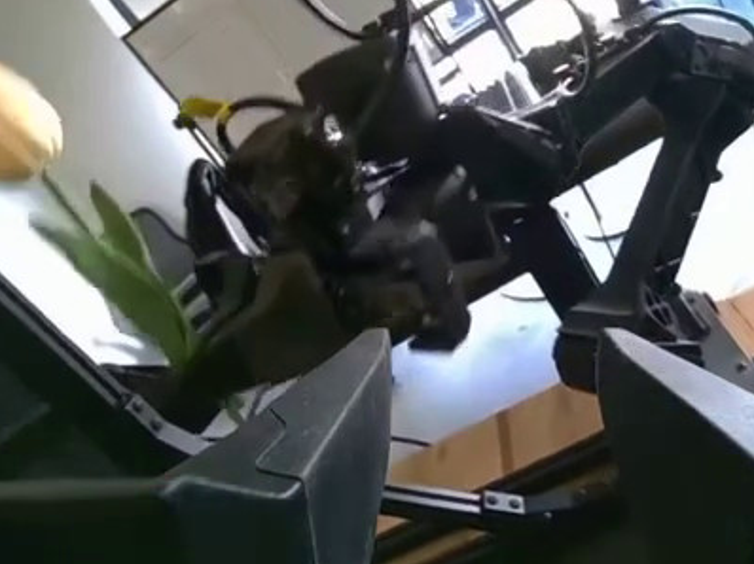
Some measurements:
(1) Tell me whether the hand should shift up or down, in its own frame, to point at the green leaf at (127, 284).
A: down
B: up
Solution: A
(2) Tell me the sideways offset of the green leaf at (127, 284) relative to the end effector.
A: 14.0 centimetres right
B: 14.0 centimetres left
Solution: B
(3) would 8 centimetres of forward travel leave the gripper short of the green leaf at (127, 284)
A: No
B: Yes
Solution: B
